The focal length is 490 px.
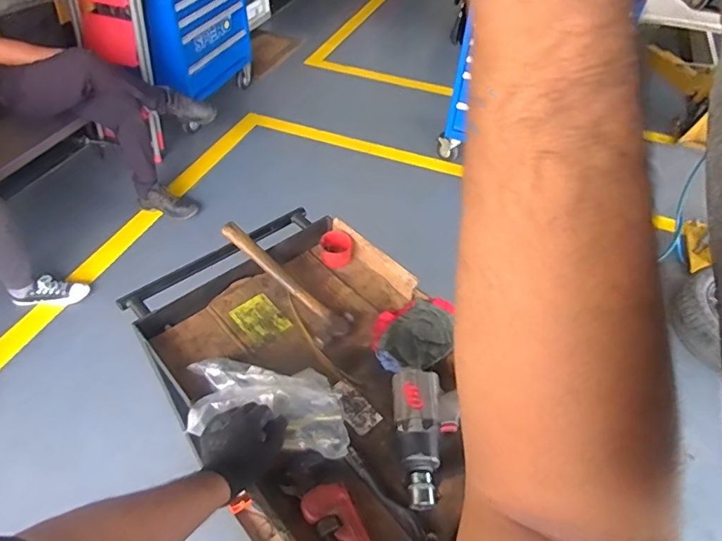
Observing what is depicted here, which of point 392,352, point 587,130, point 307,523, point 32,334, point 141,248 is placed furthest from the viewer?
point 141,248

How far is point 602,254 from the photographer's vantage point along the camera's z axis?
6.54 inches

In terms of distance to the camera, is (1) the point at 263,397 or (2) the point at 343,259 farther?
(2) the point at 343,259

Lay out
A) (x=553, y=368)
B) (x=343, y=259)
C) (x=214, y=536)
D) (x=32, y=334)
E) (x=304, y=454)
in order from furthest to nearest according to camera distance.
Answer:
(x=32, y=334)
(x=214, y=536)
(x=343, y=259)
(x=304, y=454)
(x=553, y=368)

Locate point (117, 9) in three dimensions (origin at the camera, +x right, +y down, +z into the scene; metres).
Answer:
(-1.147, -1.231, 2.304)

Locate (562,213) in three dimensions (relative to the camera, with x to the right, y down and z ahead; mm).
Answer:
(66, -19, 162)

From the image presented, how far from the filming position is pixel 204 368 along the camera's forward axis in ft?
2.787

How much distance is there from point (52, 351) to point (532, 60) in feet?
7.476

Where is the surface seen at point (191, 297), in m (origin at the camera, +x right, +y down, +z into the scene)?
(-0.334, 0.053, 0.966)

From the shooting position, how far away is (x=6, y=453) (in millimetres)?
1710

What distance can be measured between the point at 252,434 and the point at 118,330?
1.586 metres

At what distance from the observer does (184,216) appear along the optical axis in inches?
94.17

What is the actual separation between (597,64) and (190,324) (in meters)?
0.914

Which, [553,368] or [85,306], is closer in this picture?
[553,368]

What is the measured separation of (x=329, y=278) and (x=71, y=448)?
4.450 feet

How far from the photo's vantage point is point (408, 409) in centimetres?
76.8

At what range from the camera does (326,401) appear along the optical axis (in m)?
0.808

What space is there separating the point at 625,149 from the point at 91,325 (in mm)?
2262

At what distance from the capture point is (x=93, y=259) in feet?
7.492

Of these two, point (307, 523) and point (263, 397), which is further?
point (263, 397)

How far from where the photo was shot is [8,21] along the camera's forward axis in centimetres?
201.5

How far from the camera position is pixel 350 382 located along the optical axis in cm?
86.5

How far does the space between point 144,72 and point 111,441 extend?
1800mm
